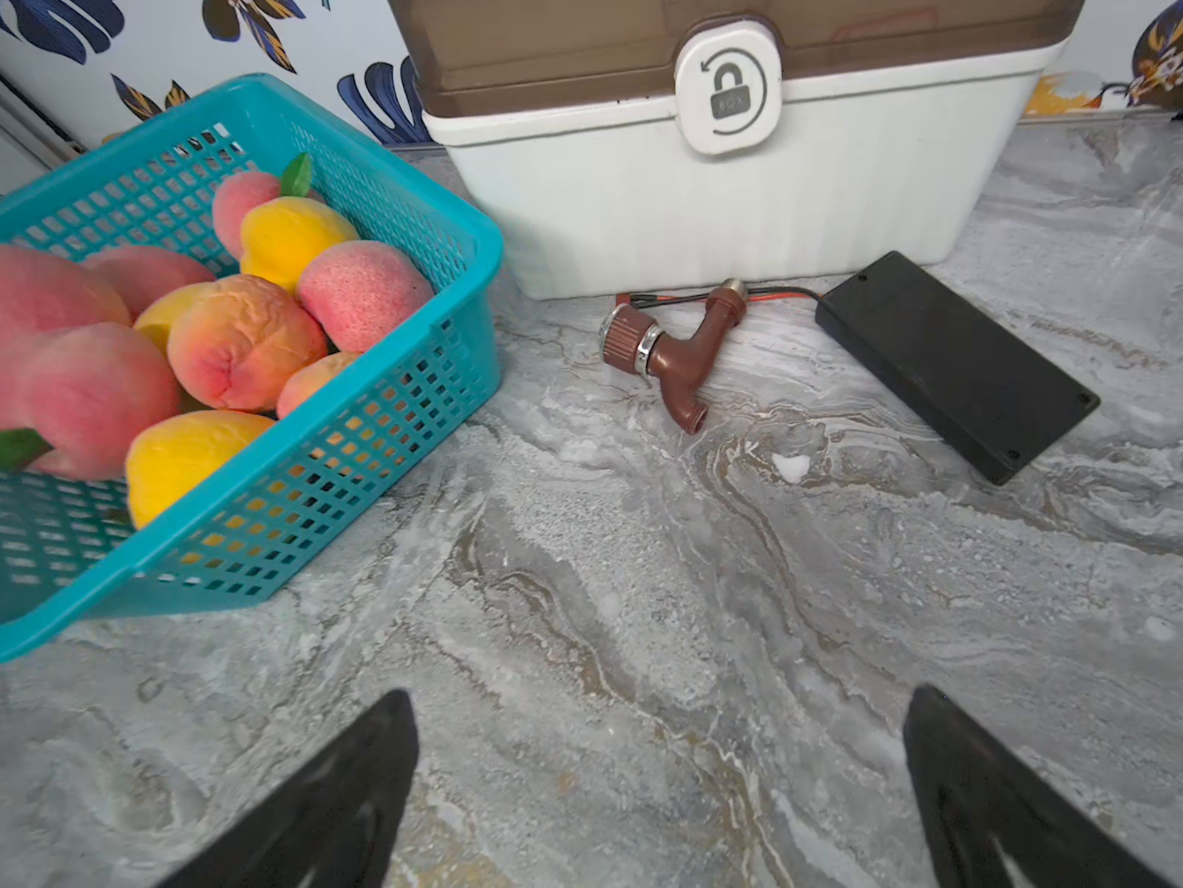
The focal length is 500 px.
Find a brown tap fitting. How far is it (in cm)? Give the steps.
Position in the image: (640, 349)
Edge pixels: (608, 316), (715, 357)
Apparent span = sqrt((715 - 608)^2 + (357 - 316)^2) = 115 px
Physical span ≈ 7.0 cm
Distance from the camera = focal length * physical span / apparent span = 500 * 7.0 / 115 = 30.4 cm
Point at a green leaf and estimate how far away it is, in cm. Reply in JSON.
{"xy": [296, 183], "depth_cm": 36.6}
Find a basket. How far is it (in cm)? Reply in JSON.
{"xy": [182, 571], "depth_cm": 22.3}
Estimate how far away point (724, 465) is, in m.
0.30
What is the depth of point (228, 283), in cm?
27.4
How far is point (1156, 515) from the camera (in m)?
0.26
